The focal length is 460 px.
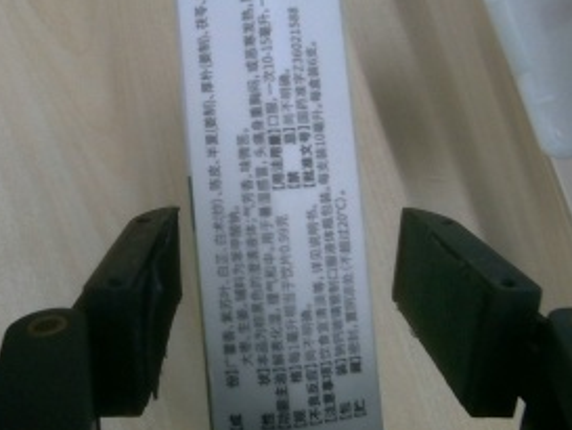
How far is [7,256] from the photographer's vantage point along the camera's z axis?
0.15m

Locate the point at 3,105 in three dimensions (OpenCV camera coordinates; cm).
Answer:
(-10.2, -4.0, 15.5)

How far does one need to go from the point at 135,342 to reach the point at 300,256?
2.9cm

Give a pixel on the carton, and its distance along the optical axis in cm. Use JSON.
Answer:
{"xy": [275, 116], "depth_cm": 7.3}

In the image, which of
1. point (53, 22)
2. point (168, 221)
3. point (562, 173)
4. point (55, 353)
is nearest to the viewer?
point (55, 353)

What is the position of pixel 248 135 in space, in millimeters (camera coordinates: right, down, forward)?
(-6, -13, 72)

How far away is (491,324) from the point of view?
7.3 centimetres

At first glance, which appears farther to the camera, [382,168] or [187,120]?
[382,168]

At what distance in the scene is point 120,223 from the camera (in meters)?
0.16

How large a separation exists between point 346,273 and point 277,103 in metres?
0.03

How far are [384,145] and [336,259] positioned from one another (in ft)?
0.35

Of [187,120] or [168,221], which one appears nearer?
[187,120]

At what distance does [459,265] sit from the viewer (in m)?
0.08

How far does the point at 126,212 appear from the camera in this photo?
16.0 centimetres

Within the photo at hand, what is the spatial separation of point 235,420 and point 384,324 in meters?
0.11

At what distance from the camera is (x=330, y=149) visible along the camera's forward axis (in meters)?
0.07

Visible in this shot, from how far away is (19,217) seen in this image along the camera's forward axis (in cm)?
15.5

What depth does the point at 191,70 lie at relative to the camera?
0.07 meters
